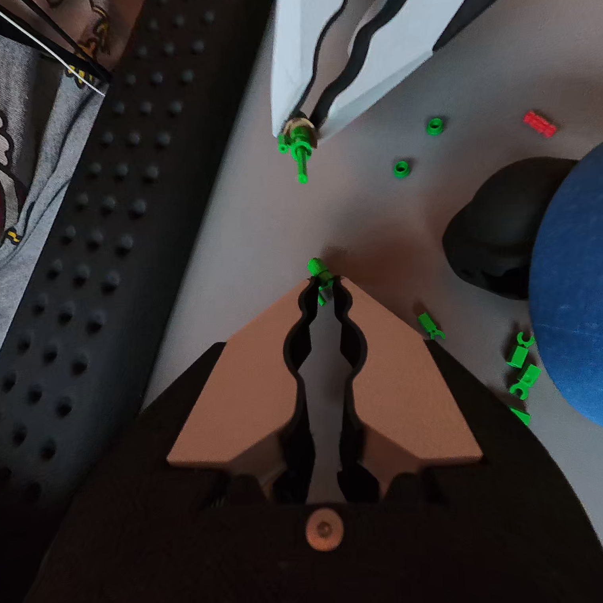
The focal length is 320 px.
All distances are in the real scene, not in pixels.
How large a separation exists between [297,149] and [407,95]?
9.3cm

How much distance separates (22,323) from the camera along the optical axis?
199 millimetres

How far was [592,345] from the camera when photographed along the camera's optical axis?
0.235 ft

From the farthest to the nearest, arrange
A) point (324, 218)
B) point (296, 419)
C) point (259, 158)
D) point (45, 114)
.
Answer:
point (45, 114) → point (259, 158) → point (324, 218) → point (296, 419)

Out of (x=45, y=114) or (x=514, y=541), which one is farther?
(x=45, y=114)

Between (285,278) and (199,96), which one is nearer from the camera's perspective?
(285,278)

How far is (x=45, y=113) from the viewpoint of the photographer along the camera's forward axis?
24.8 cm

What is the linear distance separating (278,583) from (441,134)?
0.184m

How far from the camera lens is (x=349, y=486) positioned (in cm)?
13.5

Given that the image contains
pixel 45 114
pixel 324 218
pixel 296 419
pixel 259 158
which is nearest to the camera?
pixel 296 419

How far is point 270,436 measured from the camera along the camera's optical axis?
0.069m

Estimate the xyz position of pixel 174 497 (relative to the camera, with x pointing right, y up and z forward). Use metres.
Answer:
(-0.023, -0.036, 0.060)

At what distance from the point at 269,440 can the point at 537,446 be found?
56 millimetres

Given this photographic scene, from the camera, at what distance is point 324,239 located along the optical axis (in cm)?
16.7

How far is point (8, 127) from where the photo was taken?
228 millimetres

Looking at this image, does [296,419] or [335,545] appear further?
[296,419]

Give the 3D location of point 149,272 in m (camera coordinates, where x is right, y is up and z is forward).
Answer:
(-0.079, 0.015, 0.179)

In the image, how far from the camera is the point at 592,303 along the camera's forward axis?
0.070m

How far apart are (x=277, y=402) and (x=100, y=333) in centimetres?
13.9

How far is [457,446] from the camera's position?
0.206 ft

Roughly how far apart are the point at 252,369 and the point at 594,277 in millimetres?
87

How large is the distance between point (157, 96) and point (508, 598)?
0.261m

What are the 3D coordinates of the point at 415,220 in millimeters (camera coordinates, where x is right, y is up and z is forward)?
(57, 40, 152)
